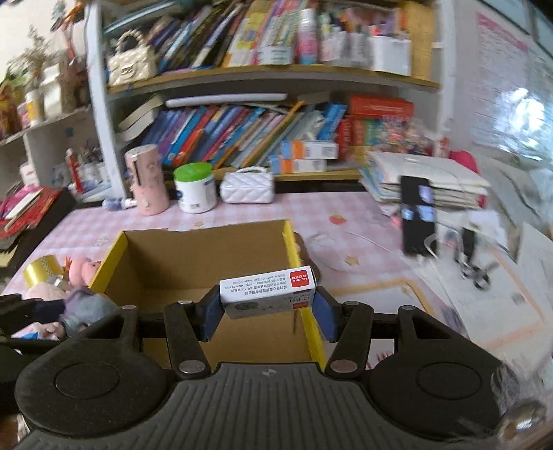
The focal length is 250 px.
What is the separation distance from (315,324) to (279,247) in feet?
0.541

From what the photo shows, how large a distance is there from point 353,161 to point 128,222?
2.118 ft

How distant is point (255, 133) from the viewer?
669mm

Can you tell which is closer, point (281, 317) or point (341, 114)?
point (281, 317)

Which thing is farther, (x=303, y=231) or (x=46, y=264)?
(x=303, y=231)

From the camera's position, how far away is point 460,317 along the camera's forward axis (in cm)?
29.5

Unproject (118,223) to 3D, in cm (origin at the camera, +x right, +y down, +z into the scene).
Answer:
(-37.3, -1.7, 57.5)

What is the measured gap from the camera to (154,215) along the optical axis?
0.597 meters

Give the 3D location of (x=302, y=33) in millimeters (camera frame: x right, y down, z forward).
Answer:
(89, -487, 502)

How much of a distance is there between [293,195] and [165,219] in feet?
1.062

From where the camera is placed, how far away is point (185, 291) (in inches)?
15.24

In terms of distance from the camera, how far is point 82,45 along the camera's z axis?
55.9cm

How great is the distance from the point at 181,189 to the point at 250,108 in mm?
283

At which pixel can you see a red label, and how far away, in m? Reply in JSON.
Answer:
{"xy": [300, 279], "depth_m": 0.125}

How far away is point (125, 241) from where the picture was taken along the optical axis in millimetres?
330

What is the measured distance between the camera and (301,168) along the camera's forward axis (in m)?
0.672

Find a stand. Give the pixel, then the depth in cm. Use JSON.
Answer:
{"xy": [416, 214], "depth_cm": 43.0}

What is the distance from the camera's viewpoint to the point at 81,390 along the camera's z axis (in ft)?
0.126

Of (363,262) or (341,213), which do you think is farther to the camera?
(341,213)
